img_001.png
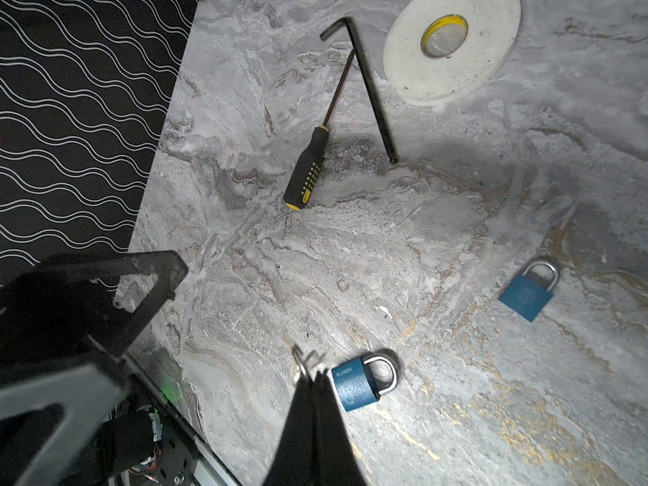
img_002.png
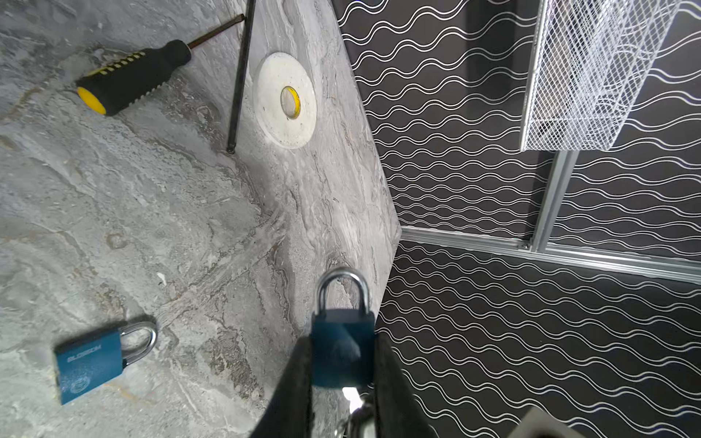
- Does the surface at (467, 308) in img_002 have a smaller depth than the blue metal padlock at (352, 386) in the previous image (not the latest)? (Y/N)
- N
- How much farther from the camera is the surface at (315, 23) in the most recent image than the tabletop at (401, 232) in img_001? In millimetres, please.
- 135mm
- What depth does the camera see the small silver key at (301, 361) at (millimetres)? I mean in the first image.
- about 303mm
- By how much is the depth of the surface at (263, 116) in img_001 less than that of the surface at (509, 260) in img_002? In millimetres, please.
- 354mm
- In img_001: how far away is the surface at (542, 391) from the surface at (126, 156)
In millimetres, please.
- about 712mm
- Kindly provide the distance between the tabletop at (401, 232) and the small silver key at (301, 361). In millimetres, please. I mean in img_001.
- about 170mm
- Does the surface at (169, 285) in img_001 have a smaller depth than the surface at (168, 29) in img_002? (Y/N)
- Y
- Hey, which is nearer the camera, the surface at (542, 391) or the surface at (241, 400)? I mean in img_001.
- the surface at (542, 391)
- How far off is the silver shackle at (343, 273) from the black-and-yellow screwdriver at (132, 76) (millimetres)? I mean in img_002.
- about 216mm
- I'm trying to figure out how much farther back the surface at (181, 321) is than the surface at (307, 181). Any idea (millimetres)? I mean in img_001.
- about 110mm
